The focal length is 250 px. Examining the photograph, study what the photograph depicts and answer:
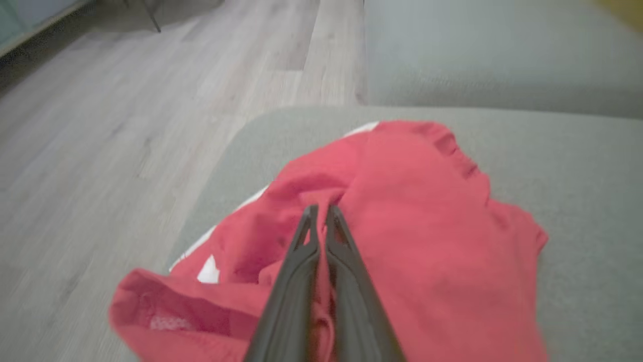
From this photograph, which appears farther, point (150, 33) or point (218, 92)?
point (150, 33)

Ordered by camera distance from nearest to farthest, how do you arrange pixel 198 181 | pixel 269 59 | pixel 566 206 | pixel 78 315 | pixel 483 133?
pixel 566 206 < pixel 483 133 < pixel 78 315 < pixel 198 181 < pixel 269 59

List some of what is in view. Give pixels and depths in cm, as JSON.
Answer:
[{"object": "pale wooden floor", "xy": [125, 100], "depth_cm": 101.1}]

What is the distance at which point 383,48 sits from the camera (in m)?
0.542

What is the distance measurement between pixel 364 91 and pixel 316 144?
770 millimetres

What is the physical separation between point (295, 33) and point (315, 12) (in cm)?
29.0

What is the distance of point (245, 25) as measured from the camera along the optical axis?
4.509 feet

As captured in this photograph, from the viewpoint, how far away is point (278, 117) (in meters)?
0.336

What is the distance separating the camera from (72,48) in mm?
1390

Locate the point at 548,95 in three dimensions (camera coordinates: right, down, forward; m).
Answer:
(0.378, -0.160, 0.391)

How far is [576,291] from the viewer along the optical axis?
0.160 meters

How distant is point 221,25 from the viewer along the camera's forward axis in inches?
55.09

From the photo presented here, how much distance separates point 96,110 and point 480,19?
4.437ft

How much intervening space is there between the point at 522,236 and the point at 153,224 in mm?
780

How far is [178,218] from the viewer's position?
0.668 m

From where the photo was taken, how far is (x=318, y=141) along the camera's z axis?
28.3 cm

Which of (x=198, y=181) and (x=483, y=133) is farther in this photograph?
(x=198, y=181)

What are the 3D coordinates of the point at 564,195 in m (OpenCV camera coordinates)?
(0.213, 0.004, 0.206)
